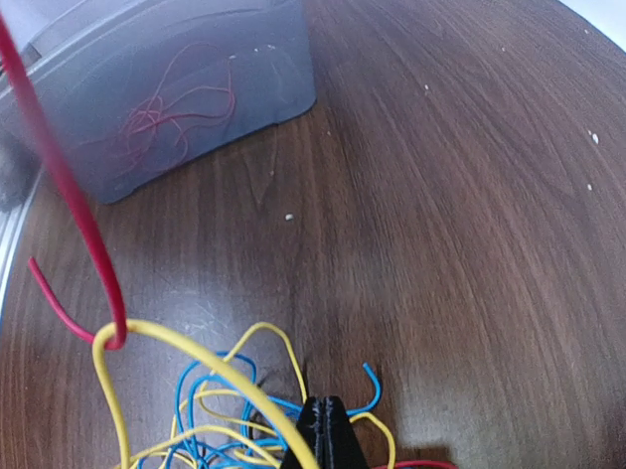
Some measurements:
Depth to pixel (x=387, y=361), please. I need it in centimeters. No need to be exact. Roughly 15 cm.
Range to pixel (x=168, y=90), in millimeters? Roughly 181 mm.
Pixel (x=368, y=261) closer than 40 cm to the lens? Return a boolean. True
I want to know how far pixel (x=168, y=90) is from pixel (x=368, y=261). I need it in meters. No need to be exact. Roughly 0.16 m.
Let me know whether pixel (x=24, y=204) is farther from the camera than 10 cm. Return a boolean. True
